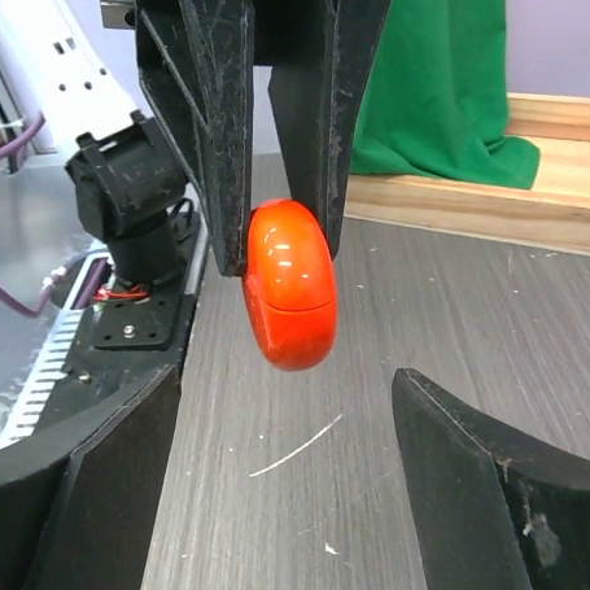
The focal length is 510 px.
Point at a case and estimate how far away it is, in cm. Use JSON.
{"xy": [293, 292], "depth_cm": 12.8}
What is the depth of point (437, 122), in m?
0.54
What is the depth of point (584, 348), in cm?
39.6
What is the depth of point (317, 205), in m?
0.14
